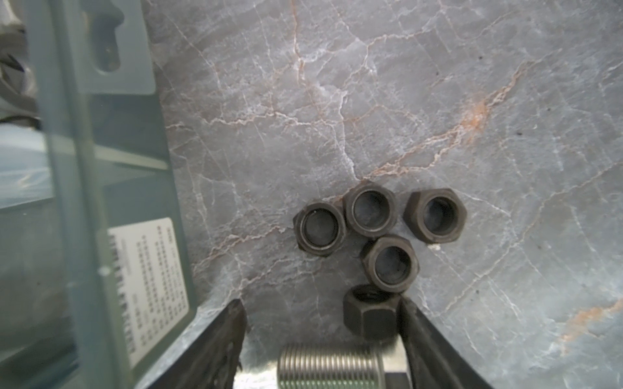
How broad is the silver nut seen at x=390, y=262?
Close to 0.021 meters.

How far does the silver nut seen at x=390, y=262 lie from the point of view of this shot?
0.096 meters from the camera.

please estimate depth for the black nut seen at x=435, y=212
0.096 meters from the camera.

